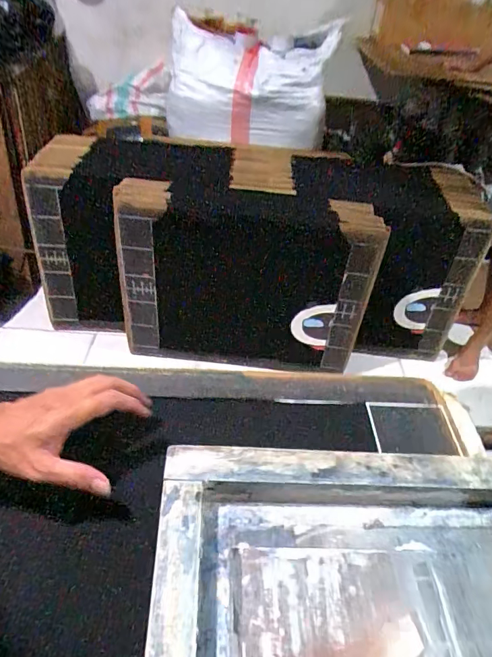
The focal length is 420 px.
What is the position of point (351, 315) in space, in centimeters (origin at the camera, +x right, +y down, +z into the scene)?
(35.4, -4.4, 140.4)

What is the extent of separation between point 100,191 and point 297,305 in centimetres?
77.4

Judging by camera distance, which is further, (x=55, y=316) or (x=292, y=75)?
(x=55, y=316)

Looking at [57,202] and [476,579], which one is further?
[57,202]

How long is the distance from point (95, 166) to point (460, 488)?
140.4 centimetres

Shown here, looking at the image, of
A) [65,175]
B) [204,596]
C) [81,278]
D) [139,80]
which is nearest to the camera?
[204,596]

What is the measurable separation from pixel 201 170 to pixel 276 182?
0.29 m

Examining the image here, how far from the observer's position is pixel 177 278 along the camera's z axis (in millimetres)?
1389

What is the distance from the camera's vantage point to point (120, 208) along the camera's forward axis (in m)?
1.27

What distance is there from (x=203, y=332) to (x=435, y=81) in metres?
1.18

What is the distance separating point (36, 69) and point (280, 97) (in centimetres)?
92.9

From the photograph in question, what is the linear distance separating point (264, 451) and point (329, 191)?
1343 millimetres

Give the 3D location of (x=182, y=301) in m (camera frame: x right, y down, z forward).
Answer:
(-0.220, -0.092, 1.447)

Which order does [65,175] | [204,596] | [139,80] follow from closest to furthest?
[204,596] < [65,175] < [139,80]

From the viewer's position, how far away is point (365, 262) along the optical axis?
4.241ft

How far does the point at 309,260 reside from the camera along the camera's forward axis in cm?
140.4

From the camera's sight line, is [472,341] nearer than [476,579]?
No

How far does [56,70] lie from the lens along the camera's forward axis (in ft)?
5.80

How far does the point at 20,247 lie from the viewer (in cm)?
159.7

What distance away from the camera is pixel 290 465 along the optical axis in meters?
0.41

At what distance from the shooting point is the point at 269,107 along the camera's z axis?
1.46 metres

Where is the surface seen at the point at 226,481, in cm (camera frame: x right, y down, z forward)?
(-1.8, 14.5, 39.6)

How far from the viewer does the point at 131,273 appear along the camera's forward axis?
1374mm
